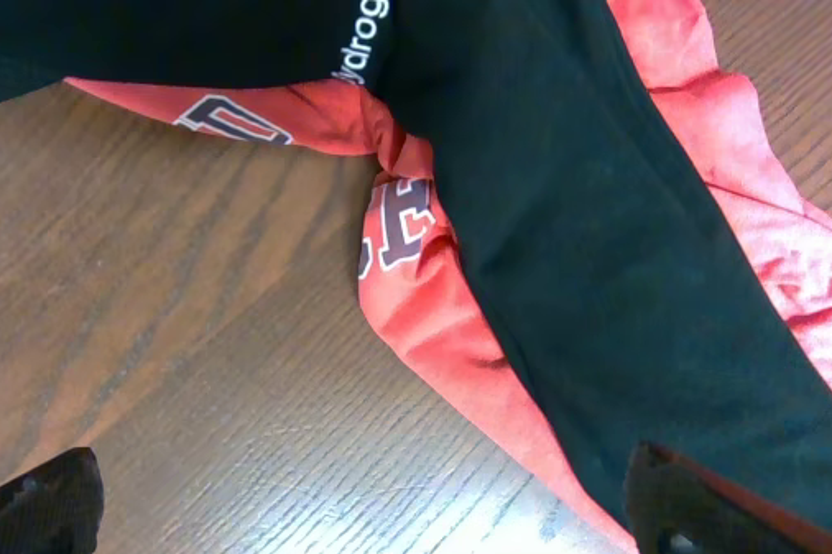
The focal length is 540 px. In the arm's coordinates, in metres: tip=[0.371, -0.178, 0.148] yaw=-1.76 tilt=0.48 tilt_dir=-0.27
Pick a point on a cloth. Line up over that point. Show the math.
Cloth: at (821, 273)
Where the gripper would land: (344, 385)
Error right in the image ~ 0.224 m
Error up in the image ~ 0.055 m
Image right, in the arm's axes = (cos(yaw), sin(yaw)) = (cos(-1.76), sin(-1.76)) = (-0.188, -0.982)
Image up, in the arm's axes = (-sin(yaw), cos(yaw)) = (0.982, -0.188)
Move = error right * image right + error up * image up = 0.224 * (-0.188, -0.982) + 0.055 * (0.982, -0.188) = (0.012, -0.230) m
New position = tip + move = (0.371, -0.178) + (0.012, -0.230) = (0.383, -0.408) m
Distance to move = sqrt(0.012**2 + (-0.230)**2) = 0.230 m
Lined up before moving (within 0.02 m)? 0.230 >= 0.02, so no
